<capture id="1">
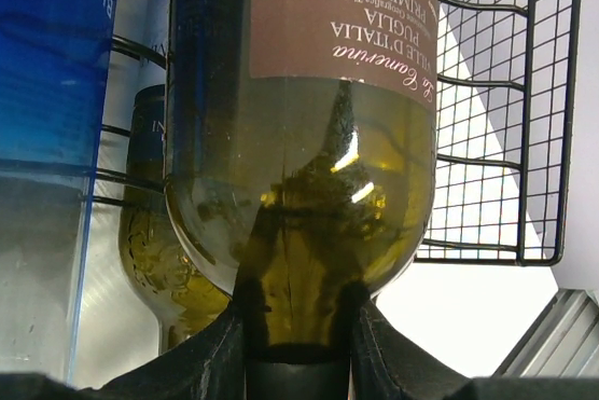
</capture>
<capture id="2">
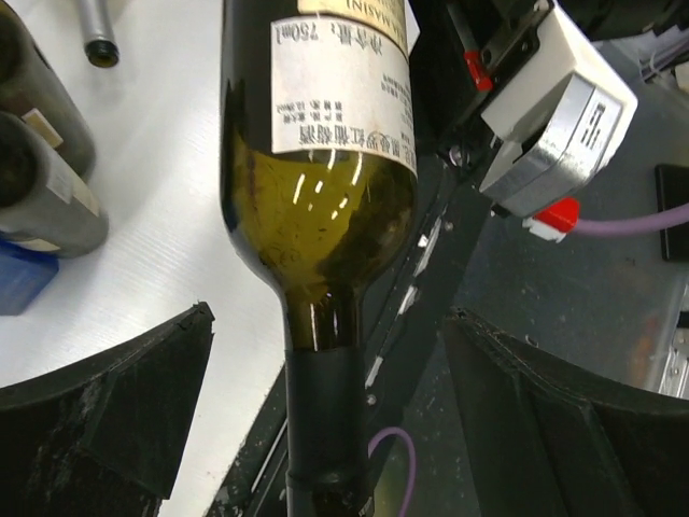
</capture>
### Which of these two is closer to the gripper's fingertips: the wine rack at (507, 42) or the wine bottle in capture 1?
the wine bottle

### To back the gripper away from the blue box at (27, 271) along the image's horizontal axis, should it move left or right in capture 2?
right

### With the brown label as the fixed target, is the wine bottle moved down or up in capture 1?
up

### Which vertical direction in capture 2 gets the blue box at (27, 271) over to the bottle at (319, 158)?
up

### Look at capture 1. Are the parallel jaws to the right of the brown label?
no

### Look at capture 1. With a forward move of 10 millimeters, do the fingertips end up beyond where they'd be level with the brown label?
no

